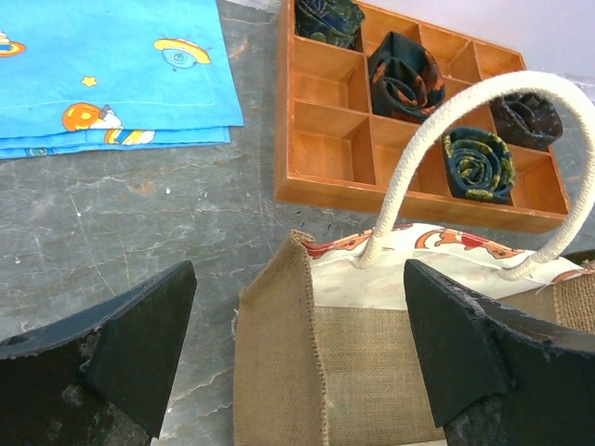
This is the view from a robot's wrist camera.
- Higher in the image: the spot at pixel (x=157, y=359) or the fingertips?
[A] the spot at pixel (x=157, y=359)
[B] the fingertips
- [B]
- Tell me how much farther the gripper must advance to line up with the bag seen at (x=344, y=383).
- 0.009 meters
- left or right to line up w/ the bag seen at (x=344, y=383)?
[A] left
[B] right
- [B]
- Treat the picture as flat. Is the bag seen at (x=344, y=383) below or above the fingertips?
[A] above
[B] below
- [B]
